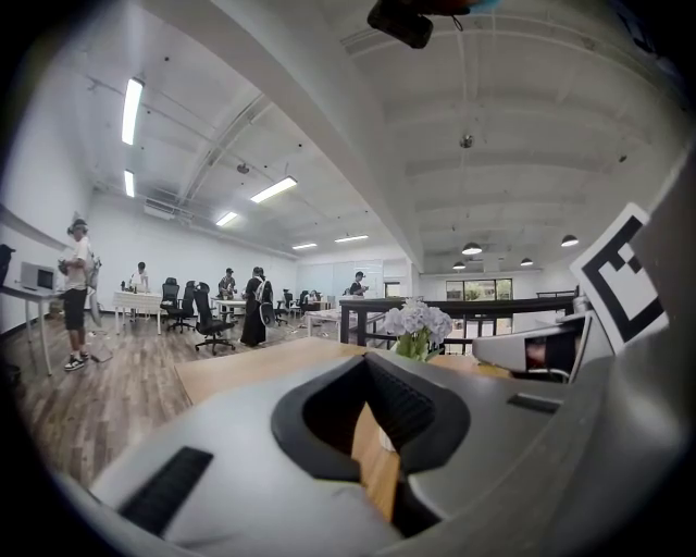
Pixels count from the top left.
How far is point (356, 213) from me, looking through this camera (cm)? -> 460.0 centimeters
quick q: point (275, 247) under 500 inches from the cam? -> yep
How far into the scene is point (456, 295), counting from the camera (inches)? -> 210.8 inches
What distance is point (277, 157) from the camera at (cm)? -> 237.6 centimeters
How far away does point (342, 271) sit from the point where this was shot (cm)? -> 499.6 centimeters
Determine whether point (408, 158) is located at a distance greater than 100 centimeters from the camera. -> yep
